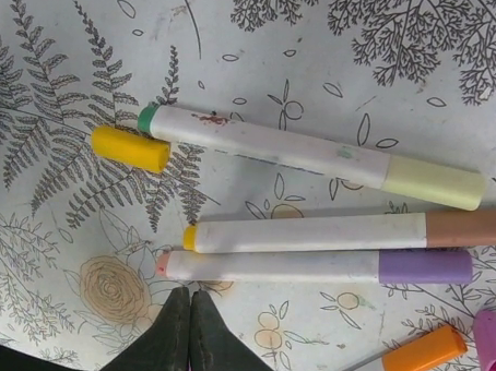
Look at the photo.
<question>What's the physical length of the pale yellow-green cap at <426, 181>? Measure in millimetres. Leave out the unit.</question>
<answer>31</answer>
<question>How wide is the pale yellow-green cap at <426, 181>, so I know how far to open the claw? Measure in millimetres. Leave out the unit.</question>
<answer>12</answer>
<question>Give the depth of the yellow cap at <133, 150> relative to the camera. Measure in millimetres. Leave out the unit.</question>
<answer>190</answer>
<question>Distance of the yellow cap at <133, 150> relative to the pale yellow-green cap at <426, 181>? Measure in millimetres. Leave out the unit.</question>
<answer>108</answer>
